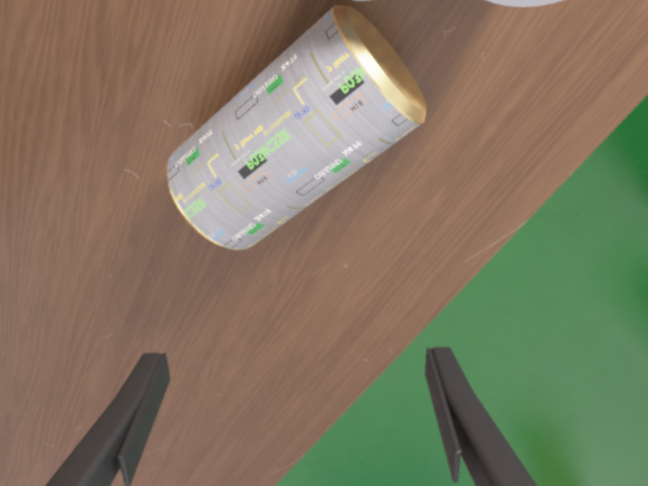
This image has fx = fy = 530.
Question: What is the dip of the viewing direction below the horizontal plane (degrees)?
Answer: 45 degrees

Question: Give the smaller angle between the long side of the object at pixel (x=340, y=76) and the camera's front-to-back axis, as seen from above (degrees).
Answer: 51 degrees

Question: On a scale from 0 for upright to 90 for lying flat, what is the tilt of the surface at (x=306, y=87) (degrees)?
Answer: 44 degrees

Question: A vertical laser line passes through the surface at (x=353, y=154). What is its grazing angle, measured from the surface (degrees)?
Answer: 69 degrees

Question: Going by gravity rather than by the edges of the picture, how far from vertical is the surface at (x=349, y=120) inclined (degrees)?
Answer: 82 degrees

